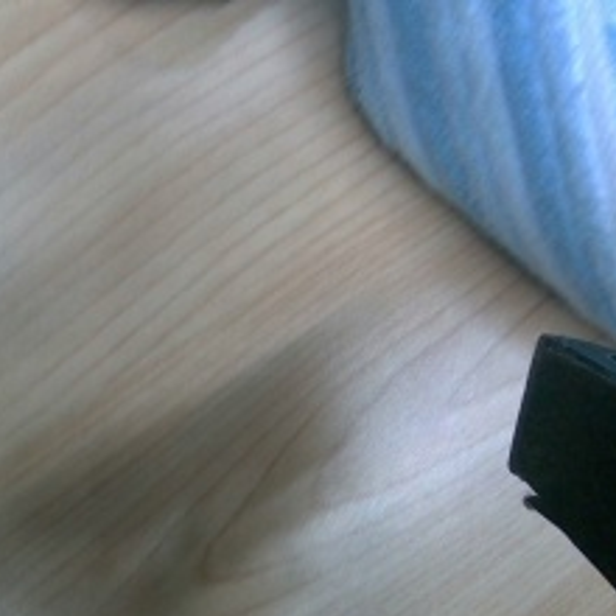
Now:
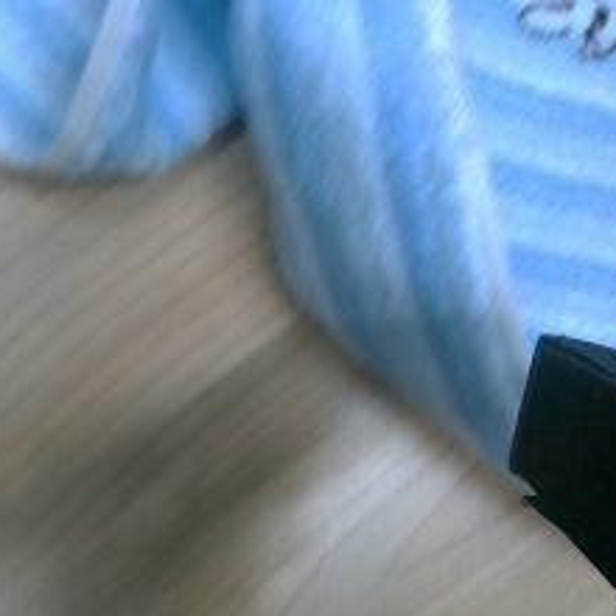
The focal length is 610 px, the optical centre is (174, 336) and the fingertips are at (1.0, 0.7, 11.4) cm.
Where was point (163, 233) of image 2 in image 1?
[242, 56]
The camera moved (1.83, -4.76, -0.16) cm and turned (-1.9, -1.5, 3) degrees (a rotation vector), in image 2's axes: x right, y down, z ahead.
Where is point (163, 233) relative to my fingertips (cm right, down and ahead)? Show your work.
In image 1: (242, 56)
Lens distortion: small
With the camera's turn undone = (242, 56) rotated by (1.9, 1.5, -3) degrees = (244, 27)
Parallax in y = 27 − 233 = -206 px
Pixels from centre = 27 − 336 = -309 px
Depth = (focal length × move down − pixels from centre × move ahead) / parallax = (610 × (-4.76) − (-309) × (-0.16)) / (-206) = (-2903.6 − 49.44) / (-206) = -2953.04 / (-206) = 14.3 cm
Right of the camera = (x − centre x) × depth / focal length = (163 − 174) × 14.3 / 610 = -0.3 cm
Down from the camera = (y − centre y) × depth / focal length = (233 − 336) × 14.3 / 610 = -2.4 cm
Offset = (right, down, depth) − fingertips = (-0.3, -2.4, 14.3) − (1.0, 0.7, 11.4) = (-1.3, -3.1, 2.9) cm
Would closing now pinch that exact spot? no
